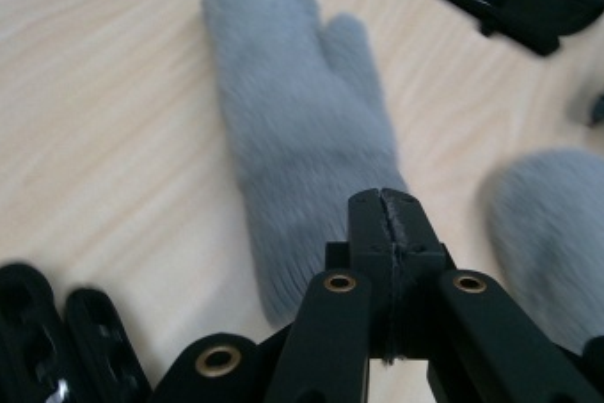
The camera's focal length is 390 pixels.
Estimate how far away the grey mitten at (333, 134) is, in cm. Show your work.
True size ≈ 7.9 cm
Opposite edges: (235, 156), (389, 123)
Apparent size = √((389 - 235)² + (156 - 123)²) = 157 px
Depth = focal length · true size / apparent size = 390 · 7.9 / 157 = 19.6 cm
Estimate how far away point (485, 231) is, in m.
0.201
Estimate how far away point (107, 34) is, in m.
0.241
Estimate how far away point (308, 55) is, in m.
0.206
